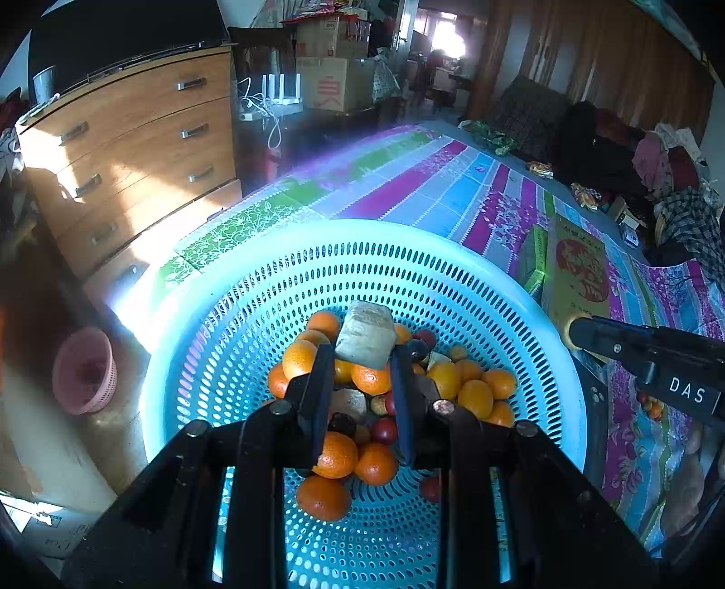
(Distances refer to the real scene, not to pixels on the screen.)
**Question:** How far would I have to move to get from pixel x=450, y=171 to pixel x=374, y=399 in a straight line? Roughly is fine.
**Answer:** About 26 inches apart.

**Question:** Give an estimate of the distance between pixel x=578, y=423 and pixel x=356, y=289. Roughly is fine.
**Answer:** About 10 inches, straight-line.

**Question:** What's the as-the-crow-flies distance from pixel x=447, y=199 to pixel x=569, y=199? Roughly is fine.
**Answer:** Around 29 inches, point to point.

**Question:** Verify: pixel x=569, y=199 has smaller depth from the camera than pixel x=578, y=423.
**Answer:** No.

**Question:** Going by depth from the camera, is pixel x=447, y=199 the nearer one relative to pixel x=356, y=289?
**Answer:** No.

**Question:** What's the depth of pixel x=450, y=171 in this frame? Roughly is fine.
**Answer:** Maybe 27 inches.

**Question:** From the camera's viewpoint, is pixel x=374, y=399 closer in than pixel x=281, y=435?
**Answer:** No.

